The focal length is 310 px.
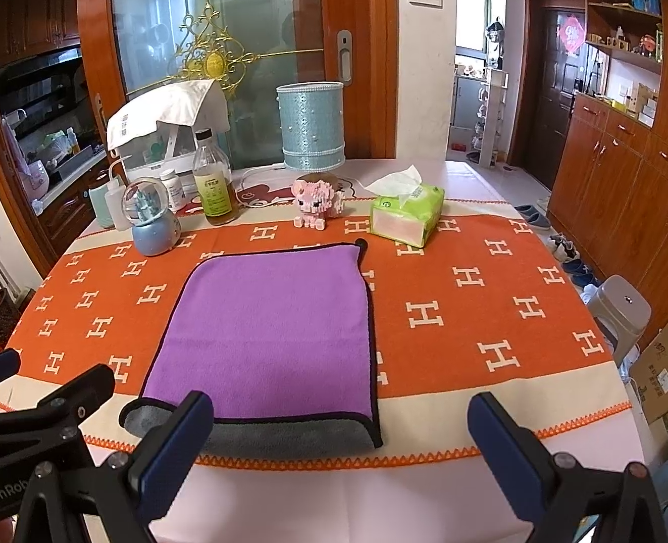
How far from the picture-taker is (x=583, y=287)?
1.391m

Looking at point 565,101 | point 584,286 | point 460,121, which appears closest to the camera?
point 584,286

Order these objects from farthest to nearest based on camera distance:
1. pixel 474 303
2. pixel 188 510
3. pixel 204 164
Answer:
pixel 204 164 > pixel 474 303 > pixel 188 510

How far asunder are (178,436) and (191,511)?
0.247 metres

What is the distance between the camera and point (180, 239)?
58.5 centimetres

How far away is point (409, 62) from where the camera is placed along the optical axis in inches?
26.56

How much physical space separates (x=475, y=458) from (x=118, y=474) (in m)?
0.315

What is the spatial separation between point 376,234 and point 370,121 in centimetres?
43.7

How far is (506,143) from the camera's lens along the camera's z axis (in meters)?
2.755

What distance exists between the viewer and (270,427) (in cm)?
28.3

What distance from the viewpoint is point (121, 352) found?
1.218 feet

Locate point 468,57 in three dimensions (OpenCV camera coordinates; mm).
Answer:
(1579, -2644, 2824)

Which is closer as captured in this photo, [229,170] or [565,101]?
[229,170]

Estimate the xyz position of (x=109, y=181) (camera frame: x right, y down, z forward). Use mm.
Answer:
(-559, -242, 601)

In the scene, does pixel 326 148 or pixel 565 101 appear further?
pixel 565 101

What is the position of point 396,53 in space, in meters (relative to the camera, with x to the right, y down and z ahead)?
(0.159, -0.584, 0.660)

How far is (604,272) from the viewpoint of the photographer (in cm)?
137.1

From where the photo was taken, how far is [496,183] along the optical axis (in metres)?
2.474

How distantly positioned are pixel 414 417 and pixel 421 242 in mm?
302

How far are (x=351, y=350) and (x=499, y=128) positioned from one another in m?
3.284

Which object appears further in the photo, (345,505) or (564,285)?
(564,285)

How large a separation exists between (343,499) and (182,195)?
719 mm

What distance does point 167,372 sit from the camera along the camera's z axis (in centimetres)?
34.3
